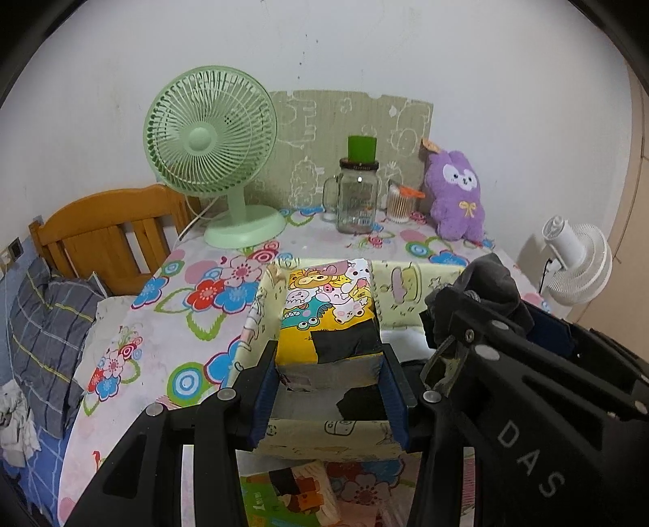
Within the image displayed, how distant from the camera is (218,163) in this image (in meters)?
0.31

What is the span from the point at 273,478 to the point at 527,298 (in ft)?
1.48

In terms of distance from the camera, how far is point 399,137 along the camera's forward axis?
1.574 feet

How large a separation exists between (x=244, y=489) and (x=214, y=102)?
1.388 ft

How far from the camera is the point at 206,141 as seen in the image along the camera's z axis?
273mm

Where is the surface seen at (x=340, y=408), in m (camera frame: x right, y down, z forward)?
(0.011, 0.100, 0.182)

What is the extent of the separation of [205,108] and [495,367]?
38.5 centimetres

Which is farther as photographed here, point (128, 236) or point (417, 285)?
point (128, 236)

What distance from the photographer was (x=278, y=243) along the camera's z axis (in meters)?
0.45

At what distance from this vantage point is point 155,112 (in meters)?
0.23

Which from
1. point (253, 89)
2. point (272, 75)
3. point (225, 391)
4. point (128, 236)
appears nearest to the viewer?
point (225, 391)

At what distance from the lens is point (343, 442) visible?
0.11 metres

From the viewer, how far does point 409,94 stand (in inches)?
16.25

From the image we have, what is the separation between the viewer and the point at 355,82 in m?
0.40

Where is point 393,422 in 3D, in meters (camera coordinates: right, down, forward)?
(0.024, 0.050, 0.078)

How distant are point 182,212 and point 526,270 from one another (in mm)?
1130
